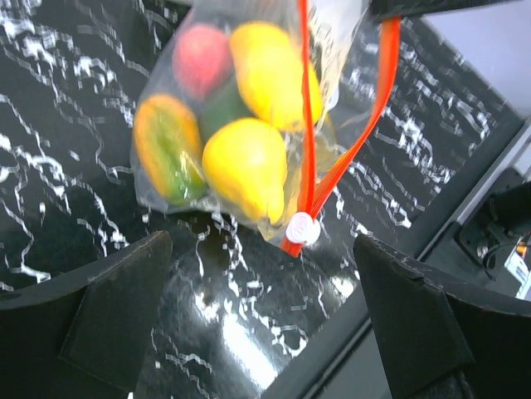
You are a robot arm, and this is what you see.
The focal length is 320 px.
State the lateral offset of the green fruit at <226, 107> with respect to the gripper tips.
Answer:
33 millimetres to the left.
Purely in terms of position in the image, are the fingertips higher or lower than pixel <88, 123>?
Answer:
Lower.
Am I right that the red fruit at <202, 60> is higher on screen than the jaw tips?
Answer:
Yes.
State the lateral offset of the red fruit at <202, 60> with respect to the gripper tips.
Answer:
60 millimetres to the left.
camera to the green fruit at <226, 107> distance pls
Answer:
273 millimetres.
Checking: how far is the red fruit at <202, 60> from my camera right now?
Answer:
301 millimetres.
